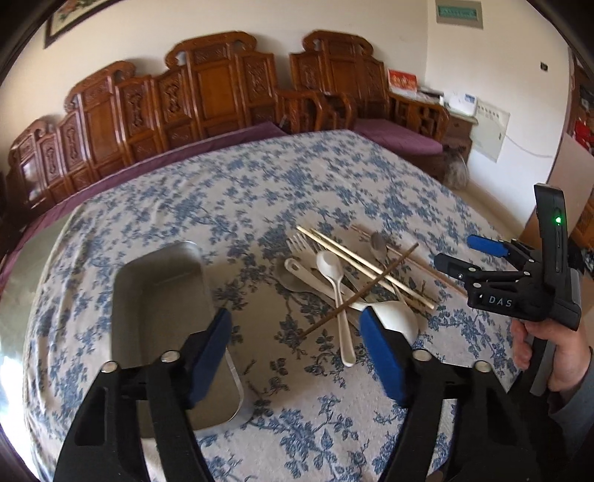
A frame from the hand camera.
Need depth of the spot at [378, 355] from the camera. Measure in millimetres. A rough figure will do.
88 mm
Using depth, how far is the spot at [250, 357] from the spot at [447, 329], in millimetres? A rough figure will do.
227 mm
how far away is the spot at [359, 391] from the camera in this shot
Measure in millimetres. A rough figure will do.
182 mm
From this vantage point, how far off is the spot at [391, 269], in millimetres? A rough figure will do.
262 mm
